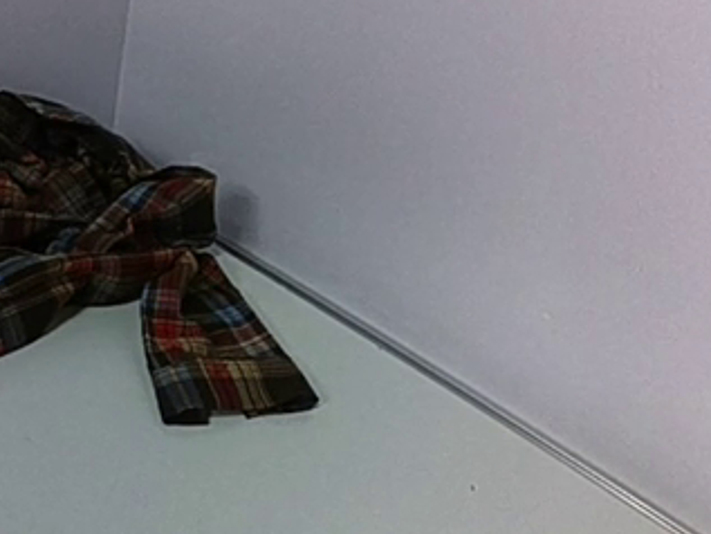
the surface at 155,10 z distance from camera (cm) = 89
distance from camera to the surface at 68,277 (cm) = 63
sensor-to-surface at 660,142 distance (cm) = 59
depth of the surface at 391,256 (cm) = 77
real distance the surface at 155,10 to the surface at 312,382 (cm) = 52
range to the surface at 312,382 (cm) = 66
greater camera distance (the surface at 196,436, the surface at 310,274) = surface at 310,274
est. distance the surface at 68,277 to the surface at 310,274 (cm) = 29
